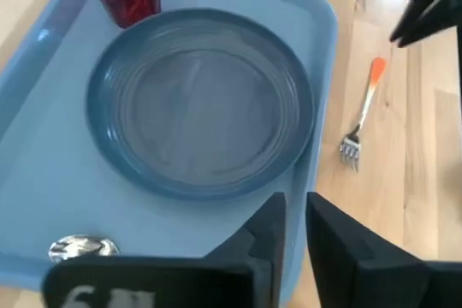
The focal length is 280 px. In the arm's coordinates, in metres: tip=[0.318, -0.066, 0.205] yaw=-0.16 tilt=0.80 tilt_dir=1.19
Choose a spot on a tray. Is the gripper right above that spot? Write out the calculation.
Tray: at (63, 196)
Spot straight below the gripper: (236, 252)
Gap right in the image ≈ -0.174 m
Gap up in the image ≈ 0.049 m
Image right, in the arm's axes = (cos(yaw), sin(yaw)) = (cos(-0.16), sin(-0.16)) = (0.987, -0.159)
Image up, in the arm's axes = (-sin(yaw), cos(yaw)) = (0.159, 0.987)
Move = gap right · image right + gap up · image up = -0.174 · (0.987, -0.159) + 0.049 · (0.159, 0.987) = (-0.164, 0.076) m
Goal = tip + move = (0.318, -0.066) + (-0.164, 0.076) = (0.154, 0.010) m
Distance to move = √((-0.164)² + 0.076²) = 0.181 m
Lined up (within 0.02 m)? 0.181 ≥ 0.02, so no
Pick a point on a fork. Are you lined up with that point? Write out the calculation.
Fork: at (350, 145)
Spot straight below the gripper: (236, 252)
Gap right in the image ≈ 0.140 m
Gap up in the image ≈ 0.135 m
Image right, in the arm's axes = (cos(yaw), sin(yaw)) = (cos(-0.16), sin(-0.16)) = (0.987, -0.159)
Image up, in the arm's axes = (-sin(yaw), cos(yaw)) = (0.159, 0.987)
Move = gap right · image right + gap up · image up = 0.140 · (0.987, -0.159) + 0.135 · (0.159, 0.987) = (0.160, 0.111) m
Goal = tip + move = (0.318, -0.066) + (0.160, 0.111) = (0.478, 0.045) m
Distance to move = √(0.160² + 0.111²) = 0.195 m
Lined up (within 0.02 m)? 0.195 ≥ 0.02, so no
